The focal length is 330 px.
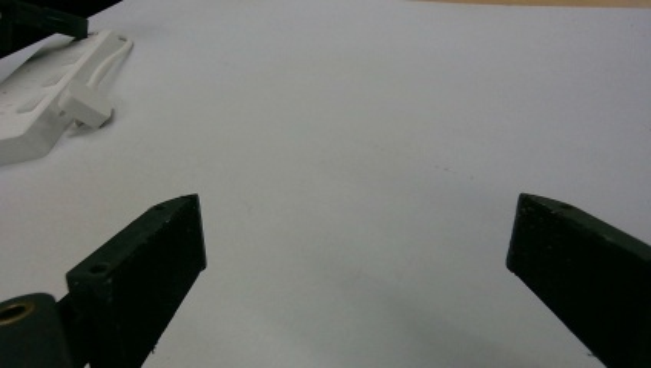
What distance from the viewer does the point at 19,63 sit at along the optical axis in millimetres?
451

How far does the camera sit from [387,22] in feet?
1.118

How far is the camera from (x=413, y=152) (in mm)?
208

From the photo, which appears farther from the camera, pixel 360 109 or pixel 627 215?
pixel 360 109

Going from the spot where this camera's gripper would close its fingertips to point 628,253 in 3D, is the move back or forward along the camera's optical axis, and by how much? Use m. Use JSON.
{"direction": "back", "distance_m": 0.050}

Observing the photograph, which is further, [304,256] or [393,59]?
[393,59]

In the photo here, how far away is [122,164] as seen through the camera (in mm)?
252

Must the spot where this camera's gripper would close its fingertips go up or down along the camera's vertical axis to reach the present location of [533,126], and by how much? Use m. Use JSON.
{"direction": "up", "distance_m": 0.042}

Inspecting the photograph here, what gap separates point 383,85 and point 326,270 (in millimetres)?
164

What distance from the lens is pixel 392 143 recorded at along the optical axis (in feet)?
0.711

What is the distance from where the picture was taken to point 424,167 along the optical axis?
197 millimetres

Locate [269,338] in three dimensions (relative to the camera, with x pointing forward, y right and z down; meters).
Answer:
(0.145, -0.024, 0.068)

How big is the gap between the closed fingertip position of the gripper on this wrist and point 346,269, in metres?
0.060

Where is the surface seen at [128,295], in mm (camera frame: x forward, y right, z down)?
(62, -37, 21)

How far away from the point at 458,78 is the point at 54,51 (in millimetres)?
443

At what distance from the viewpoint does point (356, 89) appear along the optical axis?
0.266 meters

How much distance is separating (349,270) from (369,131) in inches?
4.13

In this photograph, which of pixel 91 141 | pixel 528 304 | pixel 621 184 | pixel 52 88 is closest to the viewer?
pixel 528 304

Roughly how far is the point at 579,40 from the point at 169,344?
0.346m

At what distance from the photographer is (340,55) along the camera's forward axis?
1.015 ft

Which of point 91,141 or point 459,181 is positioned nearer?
point 459,181

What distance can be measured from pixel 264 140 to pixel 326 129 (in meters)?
0.045

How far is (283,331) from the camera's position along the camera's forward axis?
0.479ft

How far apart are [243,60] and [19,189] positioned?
8.49 inches

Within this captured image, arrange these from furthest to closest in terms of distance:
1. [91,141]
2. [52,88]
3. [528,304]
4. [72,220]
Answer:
[52,88] > [91,141] > [72,220] > [528,304]

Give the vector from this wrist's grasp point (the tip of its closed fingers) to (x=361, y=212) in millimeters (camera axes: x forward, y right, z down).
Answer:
(71, 11, 9)

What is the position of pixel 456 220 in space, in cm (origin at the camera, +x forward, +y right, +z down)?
(17.0, 6.7, 1.9)
